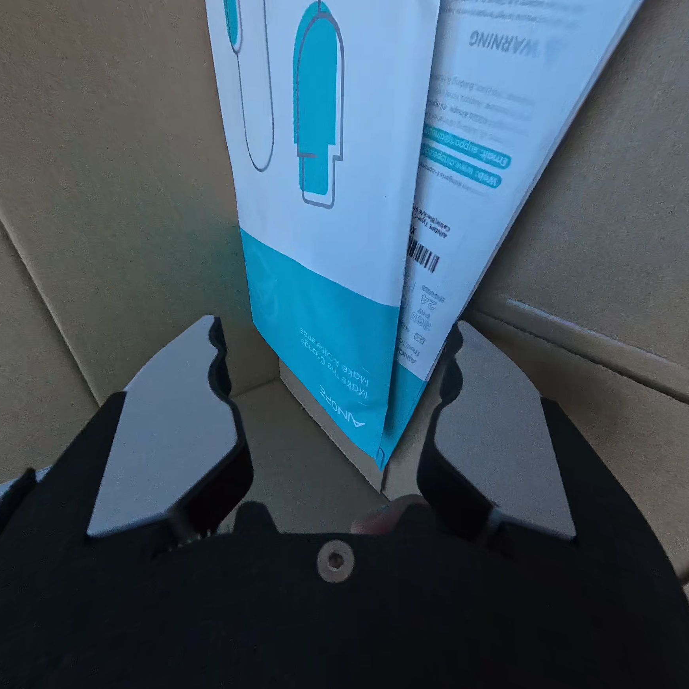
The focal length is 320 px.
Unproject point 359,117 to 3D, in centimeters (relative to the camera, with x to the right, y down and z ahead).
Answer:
(0.6, -9.9, 13.6)

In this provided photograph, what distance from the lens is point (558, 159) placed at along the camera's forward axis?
0.096 m

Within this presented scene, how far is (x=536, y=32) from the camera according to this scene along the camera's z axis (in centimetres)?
8.5

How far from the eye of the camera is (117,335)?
24.8 cm

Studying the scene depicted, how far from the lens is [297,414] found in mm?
325

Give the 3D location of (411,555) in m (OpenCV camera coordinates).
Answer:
(0.010, 0.033, 0.050)

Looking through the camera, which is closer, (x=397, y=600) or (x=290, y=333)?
(x=397, y=600)

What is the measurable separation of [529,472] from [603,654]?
3.0 cm

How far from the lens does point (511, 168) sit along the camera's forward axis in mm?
101

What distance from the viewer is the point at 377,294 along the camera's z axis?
6.38 inches

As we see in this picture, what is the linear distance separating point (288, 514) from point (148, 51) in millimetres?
324

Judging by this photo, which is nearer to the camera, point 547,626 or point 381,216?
point 547,626

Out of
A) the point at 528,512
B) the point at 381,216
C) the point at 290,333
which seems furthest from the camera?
the point at 290,333

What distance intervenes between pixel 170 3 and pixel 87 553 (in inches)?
11.50

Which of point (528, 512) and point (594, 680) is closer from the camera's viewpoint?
point (594, 680)

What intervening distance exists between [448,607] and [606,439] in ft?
0.326

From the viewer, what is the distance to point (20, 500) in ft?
0.630

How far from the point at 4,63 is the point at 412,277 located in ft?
0.804

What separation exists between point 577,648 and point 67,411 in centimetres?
32.3

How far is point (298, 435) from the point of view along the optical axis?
0.990 feet

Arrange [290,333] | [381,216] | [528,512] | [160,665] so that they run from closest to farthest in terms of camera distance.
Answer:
[160,665] < [528,512] < [381,216] < [290,333]

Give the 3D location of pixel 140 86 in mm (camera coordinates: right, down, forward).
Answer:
(-132, -167, 201)

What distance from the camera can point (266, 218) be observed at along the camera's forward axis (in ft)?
0.742
